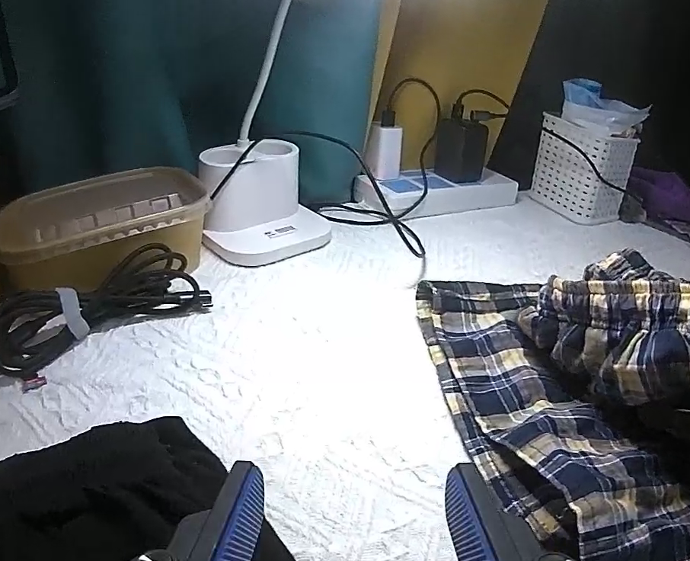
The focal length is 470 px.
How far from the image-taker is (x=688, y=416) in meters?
0.17

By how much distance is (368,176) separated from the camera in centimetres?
45.2

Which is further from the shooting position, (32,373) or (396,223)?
(396,223)

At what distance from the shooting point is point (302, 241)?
0.38 m

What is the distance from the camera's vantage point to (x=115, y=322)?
283 millimetres

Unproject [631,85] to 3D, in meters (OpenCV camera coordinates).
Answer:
(0.432, -0.321, 0.583)

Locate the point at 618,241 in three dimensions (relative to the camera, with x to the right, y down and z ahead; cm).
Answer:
(31.8, -5.7, 48.3)

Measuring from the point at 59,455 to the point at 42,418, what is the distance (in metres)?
0.05

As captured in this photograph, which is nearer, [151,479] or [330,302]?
[151,479]

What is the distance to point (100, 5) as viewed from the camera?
27.6 centimetres

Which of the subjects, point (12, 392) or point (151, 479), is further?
point (12, 392)

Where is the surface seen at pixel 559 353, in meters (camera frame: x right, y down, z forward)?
(0.122, 0.038, 0.246)

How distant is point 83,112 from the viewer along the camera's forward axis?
32.9cm

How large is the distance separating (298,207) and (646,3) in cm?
62.6

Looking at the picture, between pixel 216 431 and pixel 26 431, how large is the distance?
0.11 meters

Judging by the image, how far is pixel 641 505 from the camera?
0.544ft

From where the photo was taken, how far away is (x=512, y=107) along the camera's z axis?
1.690 ft

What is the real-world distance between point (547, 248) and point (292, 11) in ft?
1.05

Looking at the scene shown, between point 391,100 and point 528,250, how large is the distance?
0.672ft

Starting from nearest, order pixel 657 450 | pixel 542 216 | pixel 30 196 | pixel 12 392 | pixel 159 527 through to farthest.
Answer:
pixel 159 527 → pixel 657 450 → pixel 12 392 → pixel 30 196 → pixel 542 216

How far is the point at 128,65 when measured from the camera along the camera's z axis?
12.53 inches

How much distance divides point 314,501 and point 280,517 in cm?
1.7

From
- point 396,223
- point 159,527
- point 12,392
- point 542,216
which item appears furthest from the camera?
point 542,216
